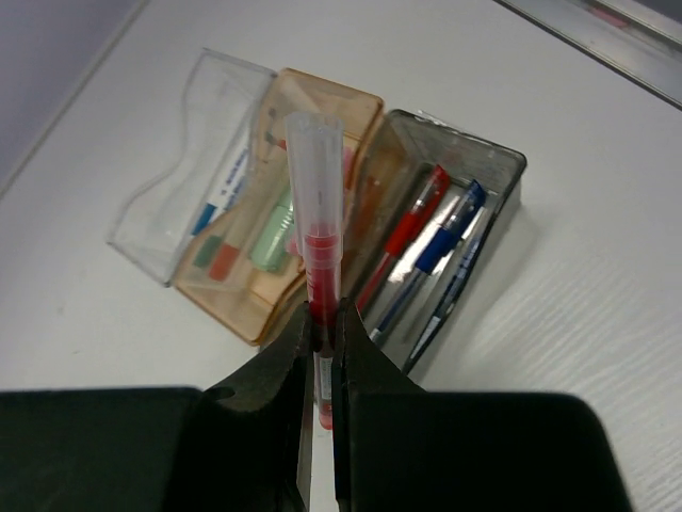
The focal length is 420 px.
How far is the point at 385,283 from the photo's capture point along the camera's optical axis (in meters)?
0.280

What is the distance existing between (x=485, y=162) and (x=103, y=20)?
464 millimetres

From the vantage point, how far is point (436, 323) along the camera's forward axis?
246mm

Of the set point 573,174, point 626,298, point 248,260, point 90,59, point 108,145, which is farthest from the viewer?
point 90,59

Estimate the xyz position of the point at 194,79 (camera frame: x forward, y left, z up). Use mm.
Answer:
(402, 143, 172)

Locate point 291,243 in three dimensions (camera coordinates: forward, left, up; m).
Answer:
(0.298, 0.036, 0.011)

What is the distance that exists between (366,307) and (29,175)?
450 millimetres

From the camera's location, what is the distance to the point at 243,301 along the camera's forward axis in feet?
1.026

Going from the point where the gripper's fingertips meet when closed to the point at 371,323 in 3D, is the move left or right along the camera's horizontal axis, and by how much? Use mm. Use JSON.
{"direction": "right", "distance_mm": 24}

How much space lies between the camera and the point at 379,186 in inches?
10.79

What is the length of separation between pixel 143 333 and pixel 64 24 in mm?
345

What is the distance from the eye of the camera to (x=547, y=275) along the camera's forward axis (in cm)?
24.7

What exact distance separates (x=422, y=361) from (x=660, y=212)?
158mm

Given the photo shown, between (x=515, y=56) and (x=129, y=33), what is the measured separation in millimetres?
410

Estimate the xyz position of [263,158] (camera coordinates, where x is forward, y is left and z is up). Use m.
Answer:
(0.290, 0.055, 0.069)

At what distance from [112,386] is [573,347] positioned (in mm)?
364

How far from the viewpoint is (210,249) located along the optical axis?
0.304m

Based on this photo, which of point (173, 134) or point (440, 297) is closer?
point (440, 297)

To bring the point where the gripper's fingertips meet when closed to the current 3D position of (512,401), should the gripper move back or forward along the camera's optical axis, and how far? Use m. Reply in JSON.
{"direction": "back", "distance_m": 0.116}

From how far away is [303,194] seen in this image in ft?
0.351

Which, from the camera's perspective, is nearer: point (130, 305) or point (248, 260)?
point (248, 260)

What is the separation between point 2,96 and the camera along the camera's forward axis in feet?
1.481

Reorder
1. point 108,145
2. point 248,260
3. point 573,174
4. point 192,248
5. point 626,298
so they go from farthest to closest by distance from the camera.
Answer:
point 108,145, point 248,260, point 192,248, point 573,174, point 626,298

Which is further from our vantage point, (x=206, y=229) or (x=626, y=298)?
(x=206, y=229)

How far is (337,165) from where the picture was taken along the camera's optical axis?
10.3cm

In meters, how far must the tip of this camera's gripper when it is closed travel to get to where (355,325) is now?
0.030

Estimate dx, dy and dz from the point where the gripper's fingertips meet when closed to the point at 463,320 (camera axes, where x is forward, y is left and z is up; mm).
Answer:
(112, -80, -19)
